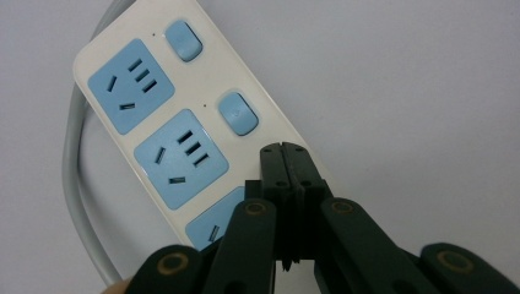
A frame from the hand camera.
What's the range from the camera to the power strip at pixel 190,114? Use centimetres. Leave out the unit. 11.7
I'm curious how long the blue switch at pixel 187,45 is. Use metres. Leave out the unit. 0.019
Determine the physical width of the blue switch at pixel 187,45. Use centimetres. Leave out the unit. 1.2
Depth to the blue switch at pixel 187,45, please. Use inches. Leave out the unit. 4.6
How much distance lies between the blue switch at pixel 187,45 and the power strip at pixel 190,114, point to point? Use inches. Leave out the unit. 1.2
